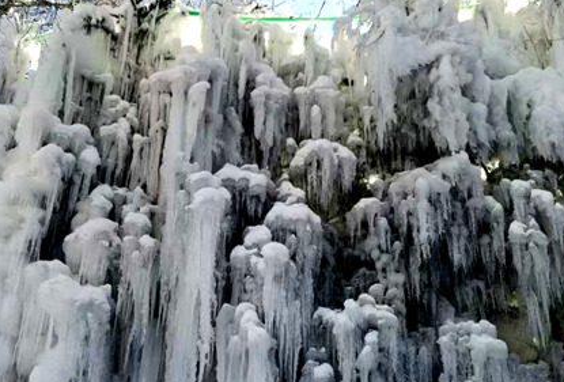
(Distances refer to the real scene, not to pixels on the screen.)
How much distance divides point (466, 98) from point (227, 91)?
1826 mm

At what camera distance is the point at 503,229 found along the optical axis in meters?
4.62

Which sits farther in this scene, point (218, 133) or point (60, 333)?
point (218, 133)

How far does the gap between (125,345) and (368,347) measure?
1.54 meters

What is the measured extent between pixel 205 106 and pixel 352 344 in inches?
82.6

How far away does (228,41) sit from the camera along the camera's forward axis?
17.9 ft

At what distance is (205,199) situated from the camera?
439cm

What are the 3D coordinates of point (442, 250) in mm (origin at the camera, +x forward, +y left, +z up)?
(4655, -1098, -415)

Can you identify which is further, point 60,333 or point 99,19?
point 99,19

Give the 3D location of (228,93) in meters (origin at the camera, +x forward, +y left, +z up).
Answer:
(5.35, 0.43, 0.78)

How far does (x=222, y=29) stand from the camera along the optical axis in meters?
5.46

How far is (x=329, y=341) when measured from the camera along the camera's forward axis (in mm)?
4233

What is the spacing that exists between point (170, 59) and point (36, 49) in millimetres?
1209

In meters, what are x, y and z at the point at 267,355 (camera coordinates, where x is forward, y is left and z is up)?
(3.95, 0.09, -0.99)

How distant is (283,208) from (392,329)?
108 cm

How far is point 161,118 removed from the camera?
5092 millimetres

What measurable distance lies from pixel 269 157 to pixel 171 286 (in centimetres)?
142

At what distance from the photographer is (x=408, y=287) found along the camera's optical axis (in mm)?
4544

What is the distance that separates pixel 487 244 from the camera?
4610mm

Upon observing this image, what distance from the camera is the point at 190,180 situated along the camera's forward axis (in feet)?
15.1

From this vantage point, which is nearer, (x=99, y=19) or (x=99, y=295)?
(x=99, y=295)
